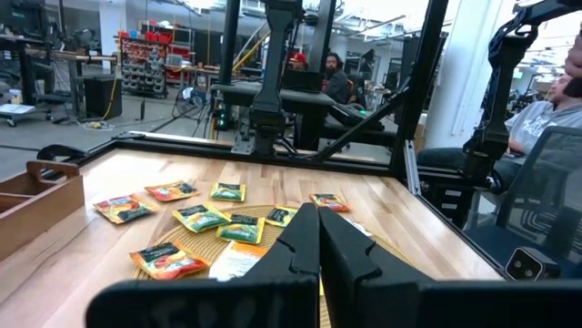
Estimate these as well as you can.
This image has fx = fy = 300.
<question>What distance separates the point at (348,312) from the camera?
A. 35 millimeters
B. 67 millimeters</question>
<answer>B</answer>
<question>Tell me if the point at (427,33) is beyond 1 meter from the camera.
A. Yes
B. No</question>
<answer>B</answer>
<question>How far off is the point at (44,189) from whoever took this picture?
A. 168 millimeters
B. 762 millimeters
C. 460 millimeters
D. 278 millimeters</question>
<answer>C</answer>
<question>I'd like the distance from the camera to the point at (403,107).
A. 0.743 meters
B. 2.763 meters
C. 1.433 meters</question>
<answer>A</answer>
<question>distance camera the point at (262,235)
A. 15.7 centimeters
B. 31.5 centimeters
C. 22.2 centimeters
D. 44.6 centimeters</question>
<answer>D</answer>
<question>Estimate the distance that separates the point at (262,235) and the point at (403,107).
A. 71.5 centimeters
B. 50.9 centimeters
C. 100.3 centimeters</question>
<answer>B</answer>
